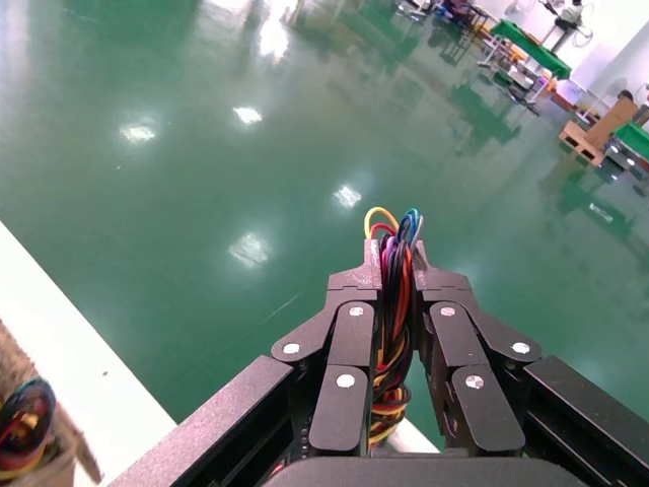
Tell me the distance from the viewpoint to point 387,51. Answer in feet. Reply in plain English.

12.8 feet, roughly.

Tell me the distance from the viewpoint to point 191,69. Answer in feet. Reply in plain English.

7.8 feet, roughly.

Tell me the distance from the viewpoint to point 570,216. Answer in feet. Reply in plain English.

10.4 feet, roughly.

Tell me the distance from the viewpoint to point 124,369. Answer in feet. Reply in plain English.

1.9 feet, roughly.

